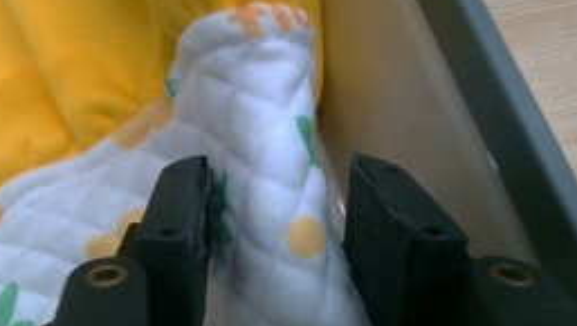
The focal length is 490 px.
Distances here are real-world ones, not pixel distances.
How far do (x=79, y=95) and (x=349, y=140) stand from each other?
0.247 ft

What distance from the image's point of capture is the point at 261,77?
8.4 cm

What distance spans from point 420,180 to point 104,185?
0.076m

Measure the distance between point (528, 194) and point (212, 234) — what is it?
55 mm

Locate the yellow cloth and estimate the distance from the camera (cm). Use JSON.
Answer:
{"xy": [63, 43], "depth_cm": 12.3}

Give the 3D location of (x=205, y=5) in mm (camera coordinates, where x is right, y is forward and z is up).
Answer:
(-15, 87, 28)

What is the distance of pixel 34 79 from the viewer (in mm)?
131

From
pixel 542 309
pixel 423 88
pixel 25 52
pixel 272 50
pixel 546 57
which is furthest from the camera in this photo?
pixel 546 57

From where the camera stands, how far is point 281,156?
8.2 cm

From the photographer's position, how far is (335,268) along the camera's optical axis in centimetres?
8.1

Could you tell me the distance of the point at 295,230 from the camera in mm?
81

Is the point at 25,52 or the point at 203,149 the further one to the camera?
the point at 25,52

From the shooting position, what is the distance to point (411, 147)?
0.116 meters

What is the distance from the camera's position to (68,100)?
0.403 feet

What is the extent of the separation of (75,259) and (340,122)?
82 millimetres

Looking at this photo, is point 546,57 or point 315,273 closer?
point 315,273

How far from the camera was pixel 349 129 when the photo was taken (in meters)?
0.141

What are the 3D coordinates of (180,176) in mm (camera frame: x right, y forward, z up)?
(-18, 79, -2)
